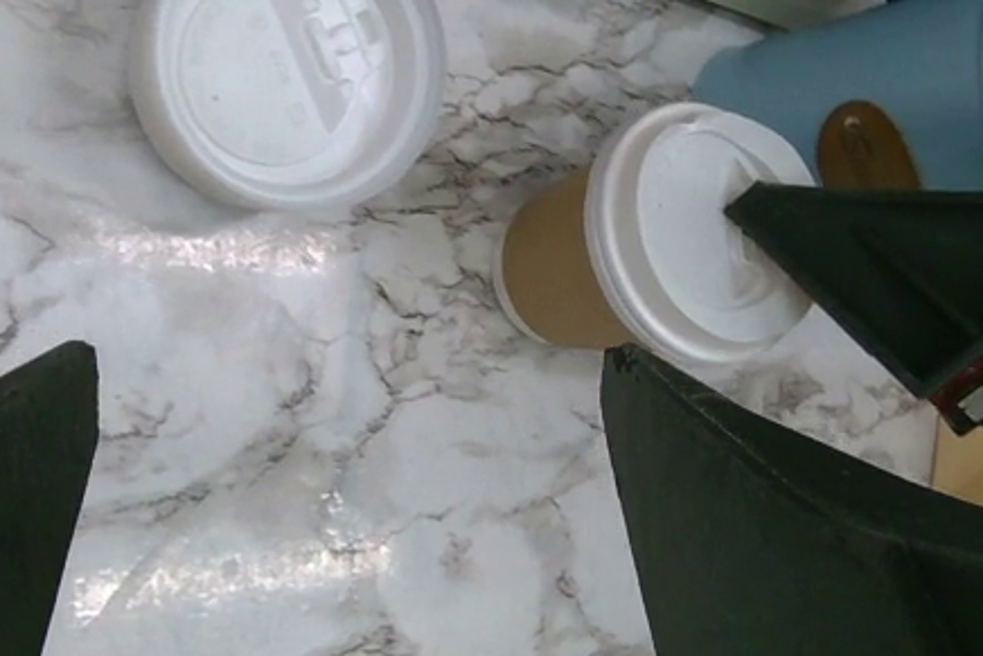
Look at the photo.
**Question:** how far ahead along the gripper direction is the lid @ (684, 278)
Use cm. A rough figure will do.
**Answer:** 9cm

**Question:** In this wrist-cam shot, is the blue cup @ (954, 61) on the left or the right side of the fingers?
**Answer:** right

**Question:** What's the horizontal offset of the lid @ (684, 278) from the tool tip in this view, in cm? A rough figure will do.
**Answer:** 10cm right

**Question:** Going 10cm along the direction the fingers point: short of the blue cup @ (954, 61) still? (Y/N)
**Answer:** Y

